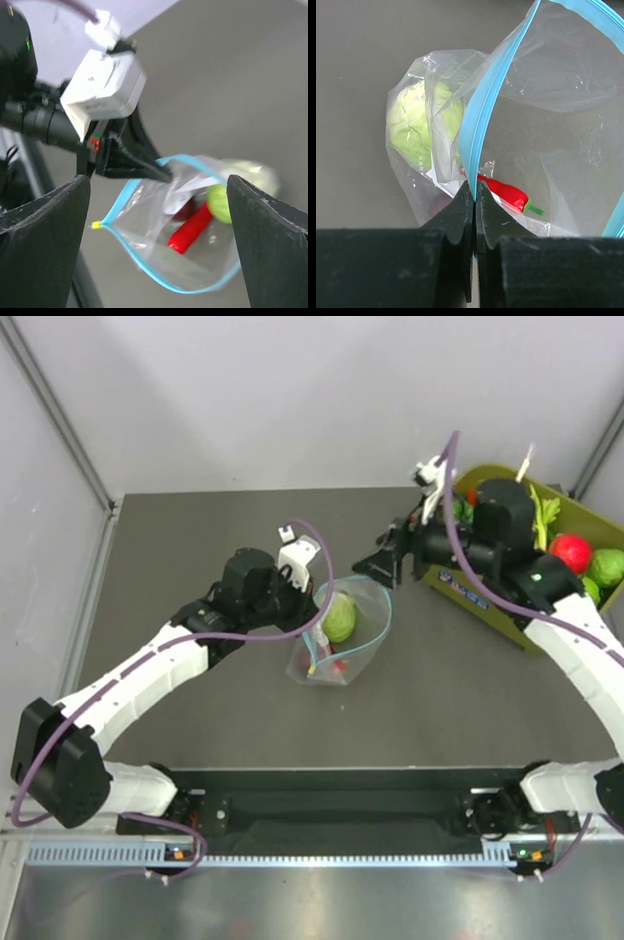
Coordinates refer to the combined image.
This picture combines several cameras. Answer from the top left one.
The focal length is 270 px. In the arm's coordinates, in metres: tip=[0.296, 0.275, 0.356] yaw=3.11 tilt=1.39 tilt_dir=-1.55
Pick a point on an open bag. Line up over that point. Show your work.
Open bag: pixel (152, 242)
Spot straight below the gripper: (217, 256)
Error right in the picture ≈ -0.077 m
Error up in the picture ≈ 0.009 m
Picture right, in the arm's axes = (cos(yaw), sin(yaw)) = (cos(3.11), sin(3.11)) = (-1.000, 0.032)
Picture up, in the arm's axes = (-sin(yaw), cos(yaw)) = (-0.032, -1.000)
Move = error right × picture right + error up × picture up = -0.077 × (-1.000, 0.032) + 0.009 × (-0.032, -1.000) = (0.077, -0.011) m
New position = tip + move = (0.296, 0.275) + (0.077, -0.011) = (0.373, 0.264) m
Distance to move = √(0.077² + (-0.011)²) = 0.078 m
Lined up already (within 0.02 m)? 0.078 ≥ 0.02, so no
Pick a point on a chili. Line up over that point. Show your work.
Chili: pixel (190, 231)
Spot straight below the gripper: (217, 256)
Error right in the picture ≈ -0.034 m
Error up in the picture ≈ 0.031 m
Picture right, in the arm's axes = (cos(yaw), sin(yaw)) = (cos(3.11), sin(3.11)) = (-1.000, 0.032)
Picture up, in the arm's axes = (-sin(yaw), cos(yaw)) = (-0.032, -1.000)
Move = error right × picture right + error up × picture up = -0.034 × (-1.000, 0.032) + 0.031 × (-0.032, -1.000) = (0.033, -0.032) m
New position = tip + move = (0.296, 0.275) + (0.033, -0.032) = (0.329, 0.243) m
Distance to move = √(0.033² + (-0.032)²) = 0.046 m
Lined up already (within 0.02 m)? 0.046 ≥ 0.02, so no
